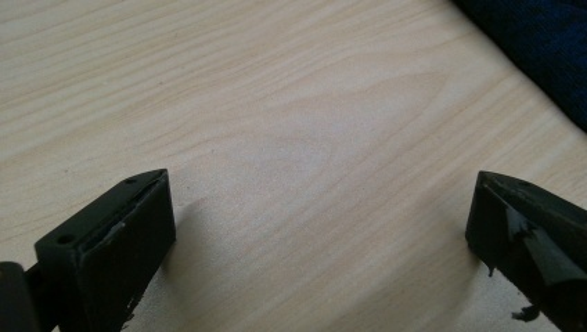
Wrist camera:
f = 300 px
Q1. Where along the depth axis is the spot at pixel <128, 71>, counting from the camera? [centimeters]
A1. About 13.7 cm from the camera.

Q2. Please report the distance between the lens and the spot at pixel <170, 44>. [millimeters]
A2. Somewhere near 143 mm.

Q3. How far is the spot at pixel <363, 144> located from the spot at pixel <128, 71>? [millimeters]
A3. That's roughly 111 mm.

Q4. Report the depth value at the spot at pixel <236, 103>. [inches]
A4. Close to 5.2 in.

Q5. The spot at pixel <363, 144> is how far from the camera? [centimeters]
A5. I'd say 12.5 cm.

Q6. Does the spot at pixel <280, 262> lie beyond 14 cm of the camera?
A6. no

